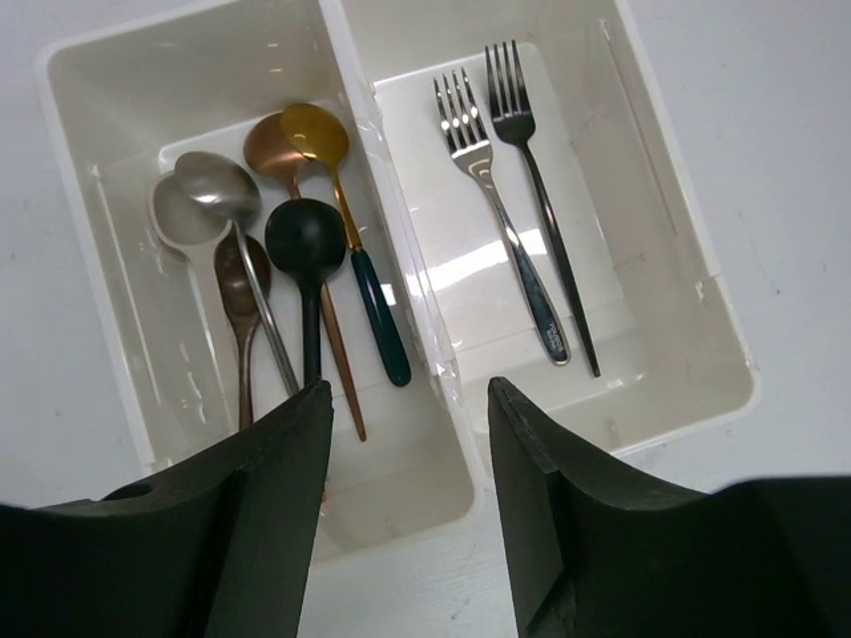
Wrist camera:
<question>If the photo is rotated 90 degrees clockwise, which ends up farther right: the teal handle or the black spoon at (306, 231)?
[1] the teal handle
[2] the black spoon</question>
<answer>[2] the black spoon</answer>
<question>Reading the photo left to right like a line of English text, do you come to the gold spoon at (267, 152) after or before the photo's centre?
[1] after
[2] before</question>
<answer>[2] before</answer>
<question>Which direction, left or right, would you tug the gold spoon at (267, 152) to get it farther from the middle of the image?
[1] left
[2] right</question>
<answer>[1] left</answer>
